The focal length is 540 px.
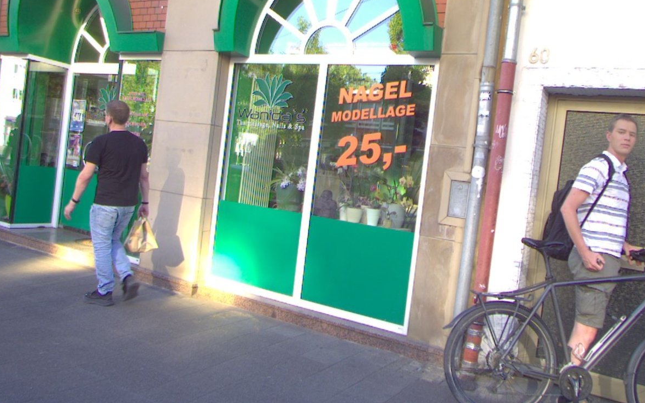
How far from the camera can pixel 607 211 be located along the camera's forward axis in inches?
133

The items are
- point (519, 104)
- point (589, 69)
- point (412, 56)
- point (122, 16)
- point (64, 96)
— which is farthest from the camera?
point (64, 96)

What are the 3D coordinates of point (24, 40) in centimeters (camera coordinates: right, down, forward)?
(-386, -203, 744)

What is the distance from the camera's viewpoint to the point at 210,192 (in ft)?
18.6

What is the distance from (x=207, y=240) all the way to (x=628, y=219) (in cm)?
396

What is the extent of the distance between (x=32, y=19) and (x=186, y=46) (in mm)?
2915

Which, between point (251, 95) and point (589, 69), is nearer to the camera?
point (589, 69)

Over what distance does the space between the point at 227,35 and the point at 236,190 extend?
154 centimetres

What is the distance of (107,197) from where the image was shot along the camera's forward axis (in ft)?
15.9

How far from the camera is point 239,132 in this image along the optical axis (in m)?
5.82

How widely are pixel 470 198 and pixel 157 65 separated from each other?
420 cm

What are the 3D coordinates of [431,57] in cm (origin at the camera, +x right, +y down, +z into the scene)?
(90, -114, 434)

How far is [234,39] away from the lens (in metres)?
5.31

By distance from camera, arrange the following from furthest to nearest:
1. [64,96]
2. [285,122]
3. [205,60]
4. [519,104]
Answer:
[64,96] → [205,60] → [285,122] → [519,104]

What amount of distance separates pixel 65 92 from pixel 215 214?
557 centimetres

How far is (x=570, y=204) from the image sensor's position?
3404 millimetres

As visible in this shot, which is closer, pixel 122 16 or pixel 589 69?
pixel 589 69

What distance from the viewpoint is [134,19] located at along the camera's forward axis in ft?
20.9

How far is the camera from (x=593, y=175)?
3360 mm

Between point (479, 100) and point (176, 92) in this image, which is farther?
point (176, 92)

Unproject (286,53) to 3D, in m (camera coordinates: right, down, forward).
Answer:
(-0.41, -1.66, 6.34)

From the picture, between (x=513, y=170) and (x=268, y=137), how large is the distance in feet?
9.74

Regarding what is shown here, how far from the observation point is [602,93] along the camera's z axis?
377 cm
